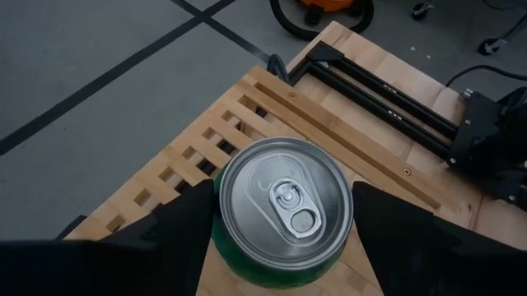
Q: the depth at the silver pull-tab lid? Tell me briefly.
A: Approximately 103 millimetres.
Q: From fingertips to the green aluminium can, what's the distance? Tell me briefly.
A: My estimate: 12 millimetres.
